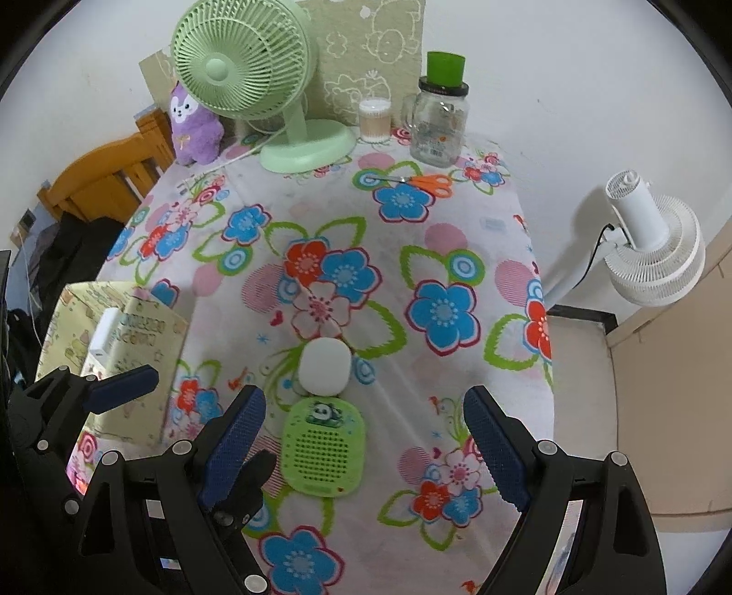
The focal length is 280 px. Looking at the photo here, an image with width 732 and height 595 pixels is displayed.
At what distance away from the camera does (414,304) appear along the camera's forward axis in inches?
11.45

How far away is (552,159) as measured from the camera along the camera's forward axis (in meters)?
0.45

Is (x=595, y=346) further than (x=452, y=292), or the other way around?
(x=595, y=346)

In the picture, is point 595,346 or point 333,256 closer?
point 333,256

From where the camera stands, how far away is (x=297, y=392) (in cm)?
25.5

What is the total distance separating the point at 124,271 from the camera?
0.34 m

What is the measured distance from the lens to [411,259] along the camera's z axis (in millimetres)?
316

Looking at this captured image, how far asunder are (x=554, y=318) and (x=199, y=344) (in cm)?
129.2

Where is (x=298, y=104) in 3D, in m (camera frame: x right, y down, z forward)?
(-0.105, -0.333, 0.349)

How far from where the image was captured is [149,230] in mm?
383

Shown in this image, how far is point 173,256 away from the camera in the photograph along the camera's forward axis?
347 millimetres

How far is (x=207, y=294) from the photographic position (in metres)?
0.31

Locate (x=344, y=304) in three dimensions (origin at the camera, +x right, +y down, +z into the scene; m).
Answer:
(-0.020, -0.010, 0.294)

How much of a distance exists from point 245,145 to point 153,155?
0.29m

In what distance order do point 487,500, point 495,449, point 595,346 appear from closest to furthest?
1. point 495,449
2. point 487,500
3. point 595,346

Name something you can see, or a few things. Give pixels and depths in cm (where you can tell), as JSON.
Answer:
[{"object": "purple plush", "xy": [192, 123], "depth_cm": 37.6}, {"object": "cotton-swab tub", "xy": [375, 119], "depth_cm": 39.5}, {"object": "green panda speaker", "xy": [325, 450], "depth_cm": 22.4}, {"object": "green desk fan", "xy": [256, 77]}, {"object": "white floor fan", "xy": [649, 247]}, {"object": "green lid", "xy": [445, 69]}]

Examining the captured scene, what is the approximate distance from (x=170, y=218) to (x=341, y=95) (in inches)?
15.25
